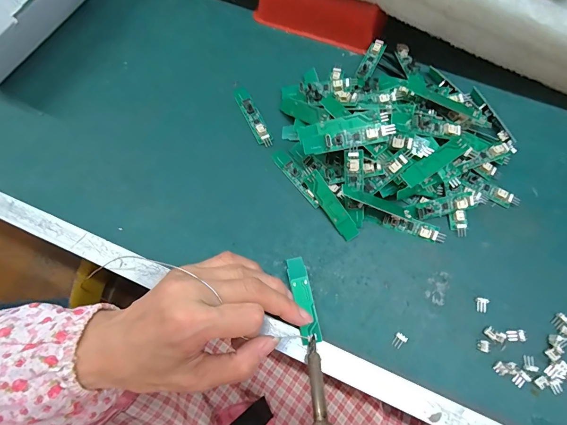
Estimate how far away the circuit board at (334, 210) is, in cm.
27.1
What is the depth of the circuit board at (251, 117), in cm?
30.3
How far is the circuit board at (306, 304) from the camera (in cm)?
24.7
